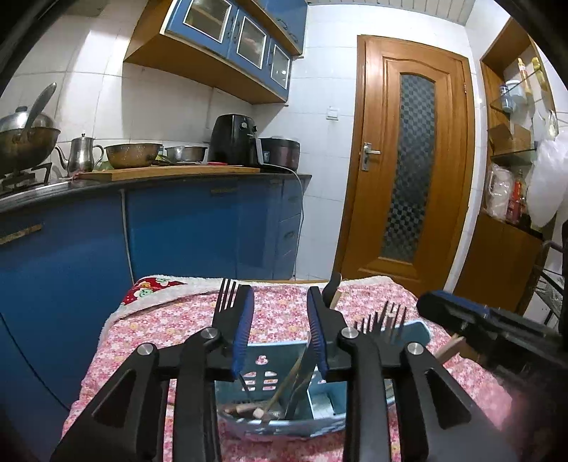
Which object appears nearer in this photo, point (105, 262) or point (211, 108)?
point (105, 262)

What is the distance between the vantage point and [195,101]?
1005 millimetres

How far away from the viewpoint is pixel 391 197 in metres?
1.261

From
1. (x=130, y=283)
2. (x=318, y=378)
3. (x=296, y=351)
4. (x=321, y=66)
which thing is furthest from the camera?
(x=321, y=66)

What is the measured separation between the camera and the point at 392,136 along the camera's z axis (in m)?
1.150

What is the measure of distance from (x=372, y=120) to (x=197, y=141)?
3.563ft

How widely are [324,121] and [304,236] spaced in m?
0.841

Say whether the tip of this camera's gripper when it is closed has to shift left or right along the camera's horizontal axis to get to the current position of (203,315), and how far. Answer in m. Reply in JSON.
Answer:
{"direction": "left", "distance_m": 0.127}

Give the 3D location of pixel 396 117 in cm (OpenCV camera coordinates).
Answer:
(72.3, -76.5, 110.2)

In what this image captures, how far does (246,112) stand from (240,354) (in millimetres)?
1722

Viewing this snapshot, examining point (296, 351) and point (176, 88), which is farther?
point (176, 88)

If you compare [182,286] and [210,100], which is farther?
[210,100]

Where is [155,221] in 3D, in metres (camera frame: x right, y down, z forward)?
(-0.324, -0.039, 0.485)

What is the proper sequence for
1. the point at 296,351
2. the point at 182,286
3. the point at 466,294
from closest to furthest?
1. the point at 296,351
2. the point at 182,286
3. the point at 466,294

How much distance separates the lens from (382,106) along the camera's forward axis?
3.657ft

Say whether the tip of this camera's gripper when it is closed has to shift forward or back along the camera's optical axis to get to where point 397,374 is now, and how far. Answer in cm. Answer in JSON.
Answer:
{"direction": "back", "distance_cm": 7.2}

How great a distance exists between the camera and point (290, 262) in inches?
60.36

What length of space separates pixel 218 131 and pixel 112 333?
1.051m

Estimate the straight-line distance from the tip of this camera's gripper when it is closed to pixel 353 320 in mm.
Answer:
269

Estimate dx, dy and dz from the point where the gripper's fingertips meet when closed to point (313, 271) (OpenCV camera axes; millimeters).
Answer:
(229, 224, 1509)

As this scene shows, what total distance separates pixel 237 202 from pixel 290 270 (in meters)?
0.887

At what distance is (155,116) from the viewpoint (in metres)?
0.811

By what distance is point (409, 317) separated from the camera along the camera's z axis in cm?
34.8

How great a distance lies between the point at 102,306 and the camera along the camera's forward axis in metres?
0.358

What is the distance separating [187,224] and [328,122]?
1.199 metres

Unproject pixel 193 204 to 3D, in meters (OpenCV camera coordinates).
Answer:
(-0.262, -0.096, 0.598)

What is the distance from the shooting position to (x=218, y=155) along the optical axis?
103.9 cm
